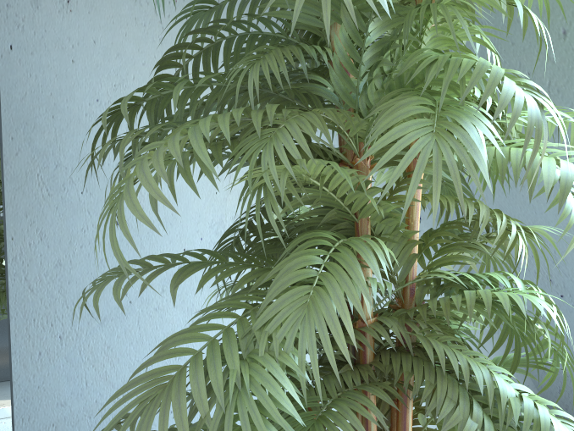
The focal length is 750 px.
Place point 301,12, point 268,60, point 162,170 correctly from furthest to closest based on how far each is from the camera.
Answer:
point 301,12 > point 268,60 > point 162,170

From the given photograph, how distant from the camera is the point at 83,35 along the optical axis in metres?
2.08

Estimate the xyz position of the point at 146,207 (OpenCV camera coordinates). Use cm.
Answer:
(-40, -2, 216)

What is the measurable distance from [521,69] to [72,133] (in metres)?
1.21

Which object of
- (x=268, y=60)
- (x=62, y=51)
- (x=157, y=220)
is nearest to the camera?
(x=268, y=60)

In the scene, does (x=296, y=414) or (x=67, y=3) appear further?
(x=67, y=3)

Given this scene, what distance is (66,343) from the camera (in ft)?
6.73

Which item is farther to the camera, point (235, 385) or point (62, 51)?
point (62, 51)

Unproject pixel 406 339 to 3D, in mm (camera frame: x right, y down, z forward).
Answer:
(187, 195, 1163)

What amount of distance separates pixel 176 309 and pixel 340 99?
1.18 meters

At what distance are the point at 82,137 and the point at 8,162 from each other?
0.20m

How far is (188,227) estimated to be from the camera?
2.23 m

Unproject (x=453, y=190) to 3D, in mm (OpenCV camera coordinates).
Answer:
(335, -51, 1494)

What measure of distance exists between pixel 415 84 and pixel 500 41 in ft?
3.30

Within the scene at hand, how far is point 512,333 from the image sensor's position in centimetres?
127

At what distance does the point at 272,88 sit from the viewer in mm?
1187

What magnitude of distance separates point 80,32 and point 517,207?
1.39 meters

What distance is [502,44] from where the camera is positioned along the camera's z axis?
1.94 m

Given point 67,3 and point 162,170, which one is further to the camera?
point 67,3

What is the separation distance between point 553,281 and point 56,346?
1.56 metres

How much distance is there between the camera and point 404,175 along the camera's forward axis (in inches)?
48.6

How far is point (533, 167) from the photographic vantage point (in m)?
0.95

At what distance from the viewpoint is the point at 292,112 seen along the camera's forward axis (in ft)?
3.52
